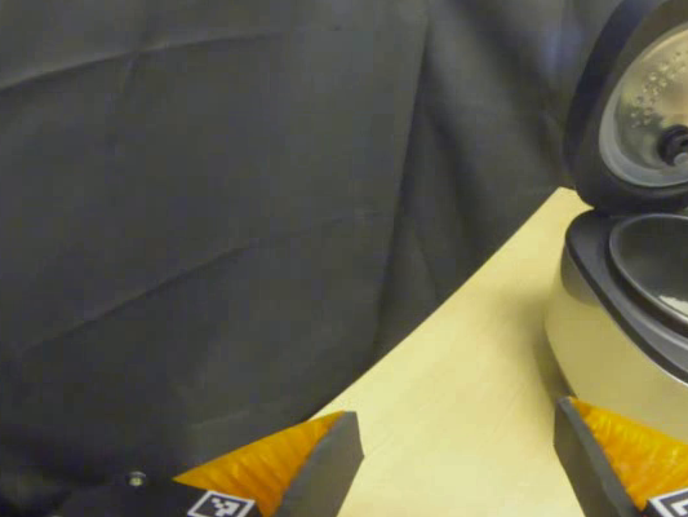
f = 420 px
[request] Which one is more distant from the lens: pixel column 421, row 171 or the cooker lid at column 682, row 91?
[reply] Pixel column 421, row 171, I'd say.
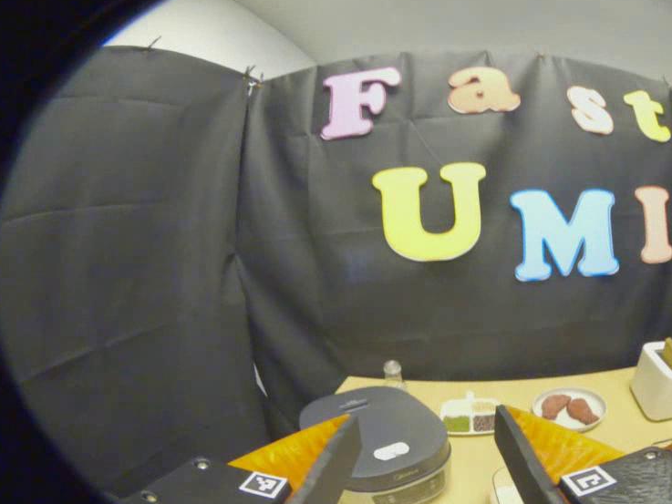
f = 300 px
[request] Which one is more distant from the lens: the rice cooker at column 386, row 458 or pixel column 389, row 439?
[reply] Pixel column 389, row 439, I'd say.
